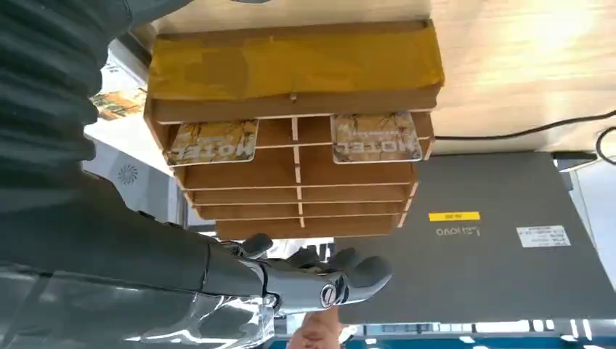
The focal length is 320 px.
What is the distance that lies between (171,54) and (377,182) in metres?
0.19

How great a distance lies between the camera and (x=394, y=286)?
43.0 cm

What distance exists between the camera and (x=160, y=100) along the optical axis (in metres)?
0.22

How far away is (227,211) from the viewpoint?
0.31 meters

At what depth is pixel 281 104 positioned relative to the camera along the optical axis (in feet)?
0.70

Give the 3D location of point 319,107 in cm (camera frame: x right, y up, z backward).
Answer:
(0.7, 4.6, -21.1)

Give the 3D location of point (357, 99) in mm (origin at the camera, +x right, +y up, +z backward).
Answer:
(33, 52, -212)

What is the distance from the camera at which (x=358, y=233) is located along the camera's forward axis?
336mm

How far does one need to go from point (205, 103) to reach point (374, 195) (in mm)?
169

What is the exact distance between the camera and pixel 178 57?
0.733 feet

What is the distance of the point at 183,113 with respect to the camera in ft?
0.70

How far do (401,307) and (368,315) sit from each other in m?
0.04

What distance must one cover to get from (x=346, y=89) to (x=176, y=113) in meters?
0.12

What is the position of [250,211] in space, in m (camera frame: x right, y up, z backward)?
(-0.057, -0.035, -0.314)

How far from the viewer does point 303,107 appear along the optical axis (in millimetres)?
211

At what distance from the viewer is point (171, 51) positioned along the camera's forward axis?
0.23 m
